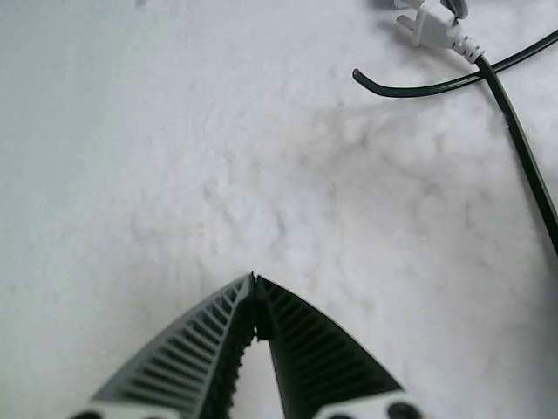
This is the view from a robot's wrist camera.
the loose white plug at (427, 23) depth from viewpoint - 205 millimeters
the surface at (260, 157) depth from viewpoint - 226 millimeters
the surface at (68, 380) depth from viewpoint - 215 millimeters
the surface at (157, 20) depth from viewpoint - 300 millimeters
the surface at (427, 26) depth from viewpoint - 207 millimeters
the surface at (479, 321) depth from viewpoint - 162 millimeters
